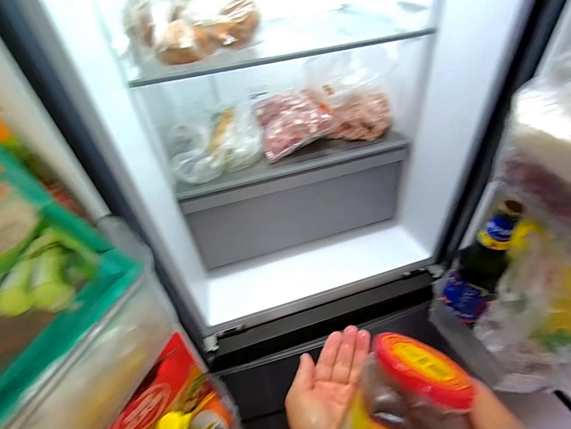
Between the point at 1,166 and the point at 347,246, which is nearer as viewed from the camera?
the point at 1,166

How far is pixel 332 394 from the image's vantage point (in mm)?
327

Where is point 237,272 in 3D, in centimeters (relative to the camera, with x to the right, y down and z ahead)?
(-12.2, 14.6, 75.9)

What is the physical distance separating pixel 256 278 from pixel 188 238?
232 mm

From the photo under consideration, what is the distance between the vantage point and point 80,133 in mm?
315

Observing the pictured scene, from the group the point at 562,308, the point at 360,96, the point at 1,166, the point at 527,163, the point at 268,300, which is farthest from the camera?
the point at 268,300

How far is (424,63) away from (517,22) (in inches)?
6.76

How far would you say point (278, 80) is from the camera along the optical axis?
34.12 inches

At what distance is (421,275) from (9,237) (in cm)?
73.2

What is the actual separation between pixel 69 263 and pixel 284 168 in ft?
1.739

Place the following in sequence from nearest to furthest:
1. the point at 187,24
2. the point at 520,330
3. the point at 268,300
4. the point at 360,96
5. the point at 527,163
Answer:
the point at 527,163
the point at 520,330
the point at 187,24
the point at 360,96
the point at 268,300

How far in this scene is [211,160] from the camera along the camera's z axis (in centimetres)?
58.5

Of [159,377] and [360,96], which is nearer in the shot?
[159,377]

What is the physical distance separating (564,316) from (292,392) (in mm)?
346

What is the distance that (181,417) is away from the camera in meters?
0.329

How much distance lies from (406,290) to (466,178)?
300mm

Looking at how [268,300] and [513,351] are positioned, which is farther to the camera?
[268,300]

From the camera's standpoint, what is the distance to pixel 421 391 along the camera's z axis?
0.196 meters

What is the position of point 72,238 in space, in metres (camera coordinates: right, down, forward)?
(-0.141, 0.016, 0.200)

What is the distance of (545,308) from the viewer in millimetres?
388

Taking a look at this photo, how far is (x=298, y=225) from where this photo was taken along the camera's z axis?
836 millimetres

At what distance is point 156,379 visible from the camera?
1.092 feet

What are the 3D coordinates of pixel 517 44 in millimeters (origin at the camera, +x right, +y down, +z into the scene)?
(322, -237, 419)
